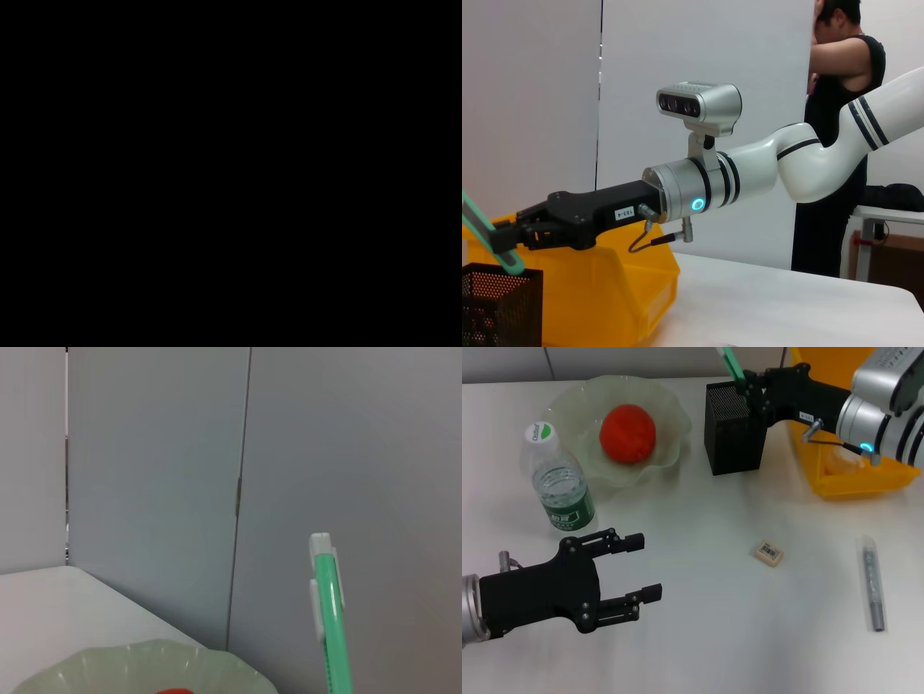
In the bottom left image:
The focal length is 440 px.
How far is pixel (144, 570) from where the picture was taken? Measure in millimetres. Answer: about 670 mm
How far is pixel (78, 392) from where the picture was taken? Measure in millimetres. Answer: about 744 mm
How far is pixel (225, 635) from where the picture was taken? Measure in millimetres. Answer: about 562 mm
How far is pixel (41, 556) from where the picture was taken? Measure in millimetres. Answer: about 788 mm
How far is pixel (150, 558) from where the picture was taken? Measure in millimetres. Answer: about 657 mm
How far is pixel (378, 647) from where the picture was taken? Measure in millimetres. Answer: about 409 mm
